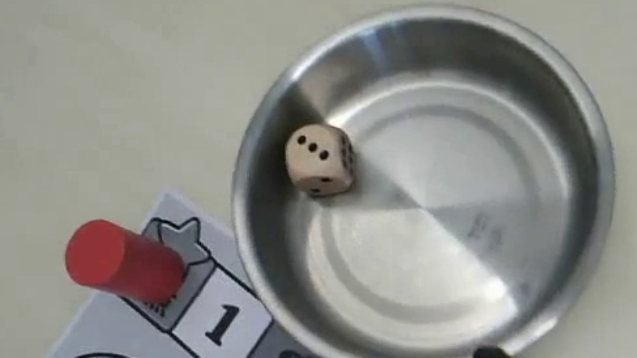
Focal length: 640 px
1. What width must the gripper clear to close on the die?
A) 1 centimeter B) 3 centimeters C) 7 centimeters D) 2 centimeters
B) 3 centimeters
2. Give me the depth of the steel bowl.
A) 17 centimeters B) 33 centimeters
B) 33 centimeters
3. How far does the die lie from the point of view of this shot?
A) 33 centimeters B) 17 centimeters C) 5 centimeters D) 9 centimeters
A) 33 centimeters
